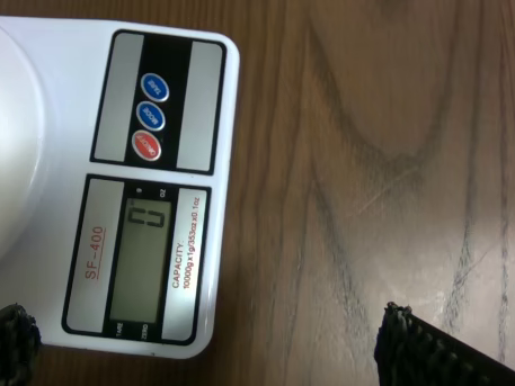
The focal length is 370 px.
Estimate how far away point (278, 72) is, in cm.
19.1
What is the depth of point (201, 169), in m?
0.17
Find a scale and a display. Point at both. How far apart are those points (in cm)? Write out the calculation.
Scale: pixel (103, 96), depth ≈ 17.1 cm
Display: pixel (148, 213), depth ≈ 16.2 cm
Gap in the image plane ≈ 5.9 cm
Depth gap = 17.1 - 16.2 = 0.9 cm
Straight-line distance = √(gap in the image plane² + depth gap²) = √(5.9² + 0.9²) = 6.0 cm
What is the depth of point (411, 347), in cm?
8.5
